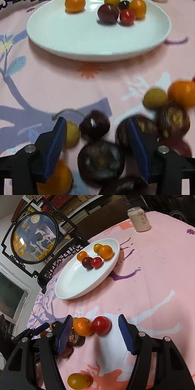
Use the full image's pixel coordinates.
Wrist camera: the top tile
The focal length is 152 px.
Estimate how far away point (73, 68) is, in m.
0.20
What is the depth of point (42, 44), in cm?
18.5
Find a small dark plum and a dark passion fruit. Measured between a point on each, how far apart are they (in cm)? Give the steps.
Small dark plum: at (94, 128), depth ≈ 12.4 cm
Dark passion fruit: at (101, 163), depth ≈ 10.7 cm
Difference in the image plane ≈ 2.6 cm
Depth difference = 12.4 − 10.7 = 1.7 cm
Straight-line distance = √(difference in the image plane² + depth difference²) = √(2.6² + 1.7²) = 3.1 cm
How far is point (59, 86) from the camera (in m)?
0.18
